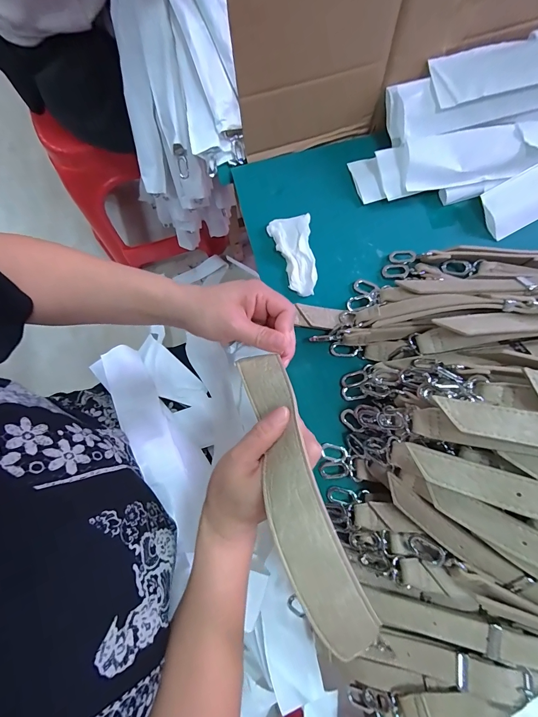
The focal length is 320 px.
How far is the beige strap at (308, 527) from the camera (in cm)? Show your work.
Opposite edges: (243, 357), (356, 658)
True span ≈ 24.2 cm
Span in pixels = √((356 − 243)² + (658 − 357)²) = 322 px
Depth = focal length × true span / span in pixels = 320 × 24.2 / 322 = 24.0 cm
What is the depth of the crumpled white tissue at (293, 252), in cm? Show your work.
Opposite edges: (293, 217), (303, 297)
True span ≈ 9.3 cm
Span in pixels = √((303 − 293)² + (297 − 217)²) = 81 px
Depth = focal length × true span / span in pixels = 320 × 9.3 / 81 = 36.7 cm
